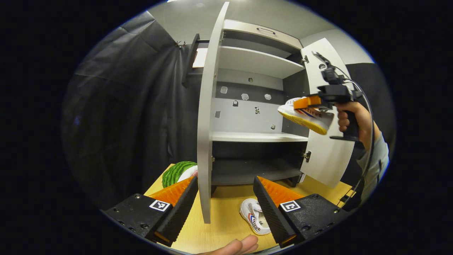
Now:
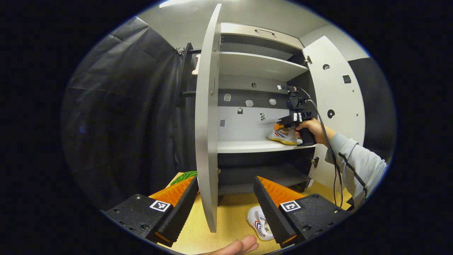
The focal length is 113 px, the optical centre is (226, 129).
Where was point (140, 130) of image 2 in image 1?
[136, 118]
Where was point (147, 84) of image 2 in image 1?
[146, 74]
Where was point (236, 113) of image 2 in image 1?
[231, 106]
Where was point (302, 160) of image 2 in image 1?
[294, 154]
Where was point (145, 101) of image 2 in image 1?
[143, 90]
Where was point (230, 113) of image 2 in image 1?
[226, 105]
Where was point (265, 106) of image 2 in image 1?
[260, 100]
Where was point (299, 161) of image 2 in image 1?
[292, 155]
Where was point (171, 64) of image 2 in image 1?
[170, 57]
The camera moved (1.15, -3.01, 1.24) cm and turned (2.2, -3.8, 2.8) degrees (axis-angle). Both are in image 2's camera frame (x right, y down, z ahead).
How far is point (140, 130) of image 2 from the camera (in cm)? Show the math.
Match in image 1: (136, 118)
Lens distortion: too large to triangulate
Estimated depth: about 55.4 cm
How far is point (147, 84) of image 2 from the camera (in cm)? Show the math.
Match in image 1: (146, 74)
Lens distortion: too large to triangulate
Estimated depth: about 57.2 cm
